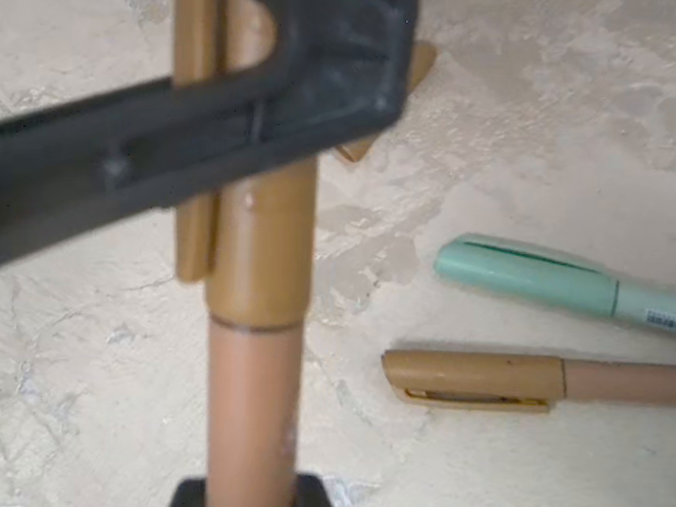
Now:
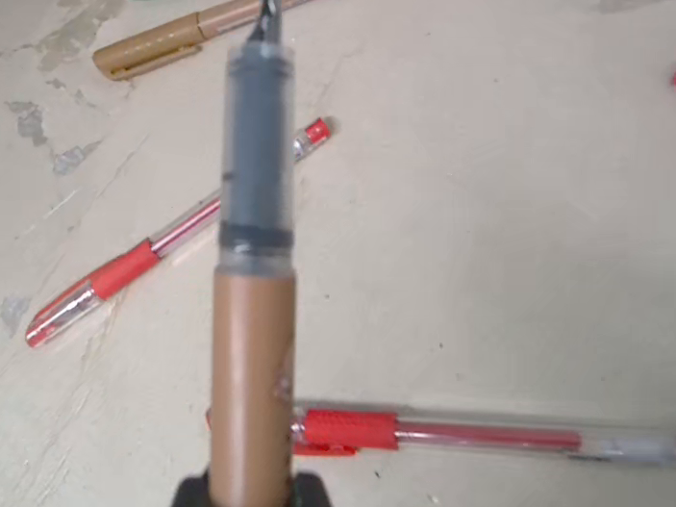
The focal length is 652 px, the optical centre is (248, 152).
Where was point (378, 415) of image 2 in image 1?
out of view
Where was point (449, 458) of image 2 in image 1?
out of view
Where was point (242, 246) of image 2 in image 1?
moved
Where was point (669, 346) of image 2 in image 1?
out of view
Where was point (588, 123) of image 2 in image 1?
out of view
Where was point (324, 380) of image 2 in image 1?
out of view
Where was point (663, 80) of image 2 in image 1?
out of view
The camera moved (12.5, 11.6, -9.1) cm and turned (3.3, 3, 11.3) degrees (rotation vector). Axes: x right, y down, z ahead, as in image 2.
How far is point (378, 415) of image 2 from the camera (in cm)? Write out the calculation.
Match in image 1: out of view, so can't triangulate
Depth ≈ 20.5 cm
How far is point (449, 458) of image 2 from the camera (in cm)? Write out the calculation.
Match in image 1: out of view, so can't triangulate
Depth ≈ 19.8 cm
